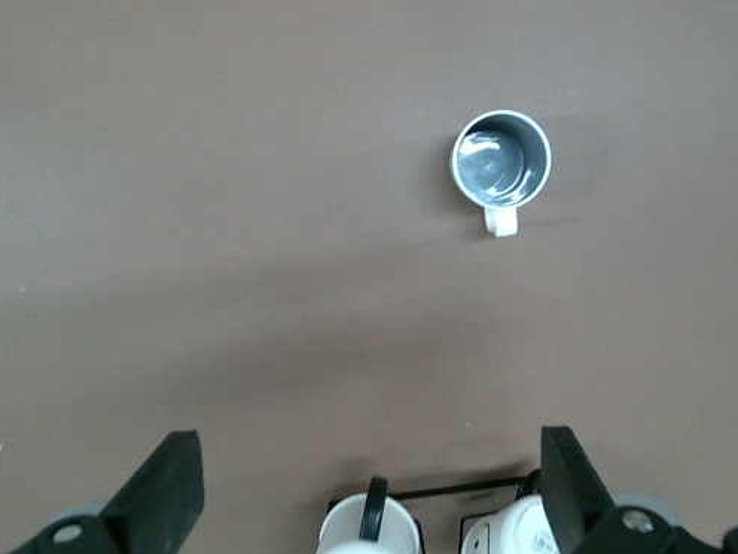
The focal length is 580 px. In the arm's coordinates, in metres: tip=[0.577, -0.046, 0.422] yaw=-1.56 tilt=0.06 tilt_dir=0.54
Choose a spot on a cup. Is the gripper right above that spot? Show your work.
Cup: pixel (500, 163)
Spot straight below the gripper: (408, 259)
Error right in the image ~ 0.093 m
Error up in the image ~ 0.096 m
Image right, in the arm's axes = (cos(yaw), sin(yaw)) = (cos(-1.56), sin(-1.56)) = (0.011, -1.000)
Image up, in the arm's axes = (-sin(yaw), cos(yaw)) = (1.000, 0.011)
Move = error right * image right + error up * image up = 0.093 * (0.011, -1.000) + 0.096 * (1.000, 0.011) = (0.097, -0.092) m
New position = tip + move = (0.577, -0.046) + (0.097, -0.092) = (0.674, -0.138) m
Distance to move = sqrt(0.097**2 + (-0.092)**2) = 0.134 m
Lined up (within 0.02 m)? 0.134 >= 0.02, so no
